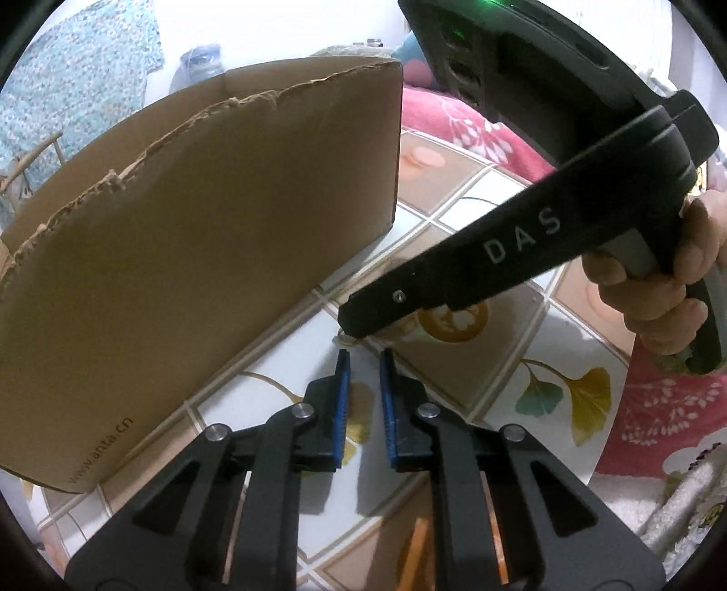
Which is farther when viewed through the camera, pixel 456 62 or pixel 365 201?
pixel 365 201

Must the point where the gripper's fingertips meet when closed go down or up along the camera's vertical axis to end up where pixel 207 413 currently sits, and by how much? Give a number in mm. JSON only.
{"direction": "down", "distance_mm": 27}

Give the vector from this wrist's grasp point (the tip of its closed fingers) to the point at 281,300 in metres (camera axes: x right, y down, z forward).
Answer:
(-0.044, -0.029, 0.011)

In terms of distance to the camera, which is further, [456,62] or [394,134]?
[394,134]

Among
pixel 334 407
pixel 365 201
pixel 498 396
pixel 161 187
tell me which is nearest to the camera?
pixel 161 187

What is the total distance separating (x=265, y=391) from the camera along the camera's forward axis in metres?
0.123

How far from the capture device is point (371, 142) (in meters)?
0.126

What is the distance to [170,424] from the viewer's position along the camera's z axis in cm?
10.7

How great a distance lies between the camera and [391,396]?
88mm

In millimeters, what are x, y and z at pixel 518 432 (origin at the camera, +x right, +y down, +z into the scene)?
(45, 42, 65)

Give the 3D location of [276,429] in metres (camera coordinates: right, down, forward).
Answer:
(-0.026, 0.041, 0.071)

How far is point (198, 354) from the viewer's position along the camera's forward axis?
0.111 m

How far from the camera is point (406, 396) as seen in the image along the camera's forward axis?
0.290 ft

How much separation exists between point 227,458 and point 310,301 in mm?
104

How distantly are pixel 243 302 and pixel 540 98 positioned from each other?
5.64 inches

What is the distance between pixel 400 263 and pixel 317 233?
60 mm

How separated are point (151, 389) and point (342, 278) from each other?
0.402ft

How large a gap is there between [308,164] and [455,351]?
0.366ft

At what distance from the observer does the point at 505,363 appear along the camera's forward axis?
128 mm

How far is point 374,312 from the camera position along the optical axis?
11.5 cm

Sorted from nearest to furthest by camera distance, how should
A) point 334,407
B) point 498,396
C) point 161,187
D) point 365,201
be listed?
point 161,187 → point 334,407 → point 498,396 → point 365,201

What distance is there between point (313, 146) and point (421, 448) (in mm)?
113

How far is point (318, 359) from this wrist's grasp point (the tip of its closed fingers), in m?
0.023

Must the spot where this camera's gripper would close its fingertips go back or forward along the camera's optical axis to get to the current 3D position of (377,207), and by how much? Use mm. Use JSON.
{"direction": "forward", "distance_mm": 35}

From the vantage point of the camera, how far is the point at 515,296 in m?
0.154

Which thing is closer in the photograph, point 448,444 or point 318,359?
point 448,444

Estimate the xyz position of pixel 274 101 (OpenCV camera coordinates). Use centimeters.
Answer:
(-3.1, -6.3, 7.4)
